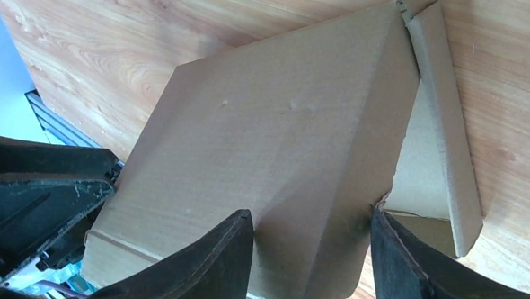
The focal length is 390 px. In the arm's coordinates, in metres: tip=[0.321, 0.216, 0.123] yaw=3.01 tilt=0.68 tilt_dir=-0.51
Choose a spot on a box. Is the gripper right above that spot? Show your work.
Box: at (289, 120)
Where the gripper would land: (295, 218)
Offset right in the picture ≈ -0.028 m
Offset up in the picture ≈ 0.020 m
Picture right, in the arm's axes = (cos(yaw), sin(yaw)) = (cos(3.01), sin(3.01)) = (-0.991, 0.131)
Picture up, in the arm's axes = (-sin(yaw), cos(yaw)) = (-0.131, -0.991)
Move = offset right × picture right + offset up × picture up = -0.028 × (-0.991, 0.131) + 0.020 × (-0.131, -0.991) = (0.025, -0.023) m
Goal = tip + move = (0.321, 0.216) + (0.025, -0.023) = (0.346, 0.193) m
Length of the move = √(0.025² + (-0.023)²) = 0.034 m
Lined up (within 0.02 m)? 0.034 ≥ 0.02, so no
